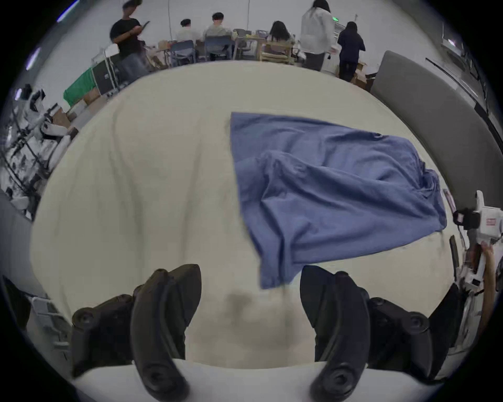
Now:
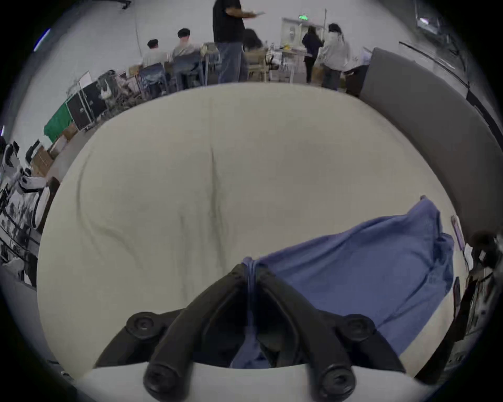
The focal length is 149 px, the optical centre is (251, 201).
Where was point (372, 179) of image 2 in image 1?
[362, 122]
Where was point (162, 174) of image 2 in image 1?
[213, 91]
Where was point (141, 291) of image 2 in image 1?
[186, 131]
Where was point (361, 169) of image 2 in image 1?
[353, 115]
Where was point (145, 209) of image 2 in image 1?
[200, 102]
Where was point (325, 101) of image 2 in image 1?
[337, 84]
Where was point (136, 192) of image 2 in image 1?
[191, 97]
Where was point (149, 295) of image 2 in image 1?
[193, 132]
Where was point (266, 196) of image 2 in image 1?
[283, 104]
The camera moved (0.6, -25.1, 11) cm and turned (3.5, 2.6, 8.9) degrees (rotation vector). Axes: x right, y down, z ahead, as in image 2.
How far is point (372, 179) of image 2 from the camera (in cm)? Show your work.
Match in image 1: (362, 122)
Lens distortion: too large to triangulate
Estimated depth ≈ 30.2 cm
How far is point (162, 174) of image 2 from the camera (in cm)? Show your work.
Match in image 1: (213, 91)
Lens distortion: too large to triangulate
Estimated depth ≈ 29.5 cm
